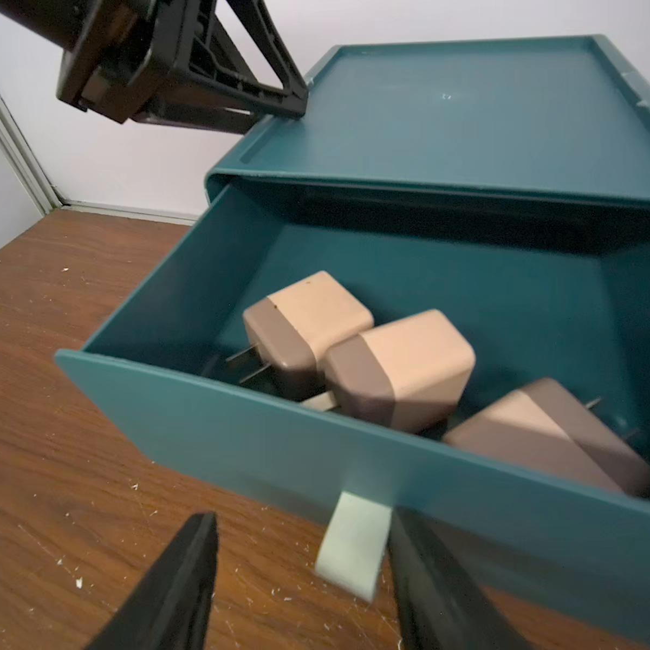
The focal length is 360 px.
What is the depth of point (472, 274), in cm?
19.2
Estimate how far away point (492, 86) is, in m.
0.20
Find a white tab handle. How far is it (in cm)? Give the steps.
Location: (352, 543)
Opposite edges: (324, 535), (383, 556)
Size in the image = √((383 − 324)² + (556 − 535)²) = 63 px
True size ≈ 1.6 cm
Depth = focal length × true size ÷ size in the image = 360 × 1.6 ÷ 63 = 9.1 cm
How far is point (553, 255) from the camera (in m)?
0.19
